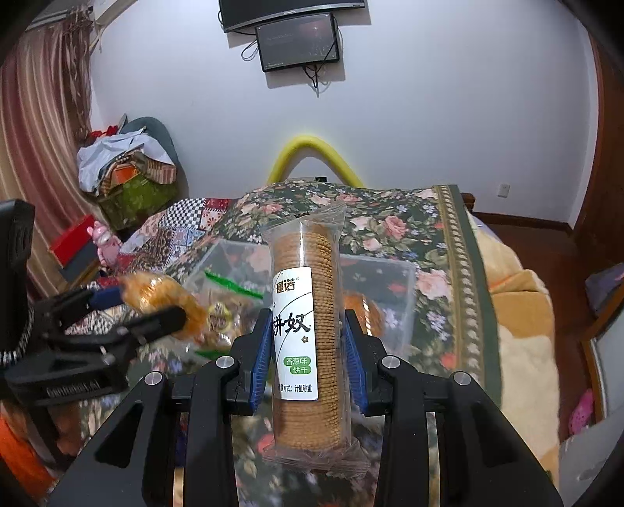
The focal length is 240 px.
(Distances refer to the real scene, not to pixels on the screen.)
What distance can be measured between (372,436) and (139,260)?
0.903 meters

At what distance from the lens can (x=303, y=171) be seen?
1.324 metres

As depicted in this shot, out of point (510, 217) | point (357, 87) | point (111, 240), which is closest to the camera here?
point (111, 240)

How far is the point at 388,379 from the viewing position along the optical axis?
0.069 meters

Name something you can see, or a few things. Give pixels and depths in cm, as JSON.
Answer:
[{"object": "box", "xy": [393, 280], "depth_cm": 25.4}]

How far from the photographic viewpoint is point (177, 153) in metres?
1.350

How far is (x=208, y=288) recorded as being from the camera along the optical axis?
279 millimetres

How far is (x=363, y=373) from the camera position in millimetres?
73

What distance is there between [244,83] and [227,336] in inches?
51.84

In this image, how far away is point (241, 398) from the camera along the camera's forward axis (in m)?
0.062

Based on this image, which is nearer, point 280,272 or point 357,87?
point 280,272

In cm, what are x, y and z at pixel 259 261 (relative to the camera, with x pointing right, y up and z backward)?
(-5.9, -0.3, -30.8)

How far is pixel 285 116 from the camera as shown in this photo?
1.127 m

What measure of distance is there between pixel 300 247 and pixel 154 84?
175.1 cm

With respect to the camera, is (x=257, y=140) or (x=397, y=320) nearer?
(x=397, y=320)

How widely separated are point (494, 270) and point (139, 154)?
5.315 ft

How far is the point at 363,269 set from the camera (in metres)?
0.256

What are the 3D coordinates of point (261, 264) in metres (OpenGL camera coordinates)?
(-0.058, -0.007, -0.312)
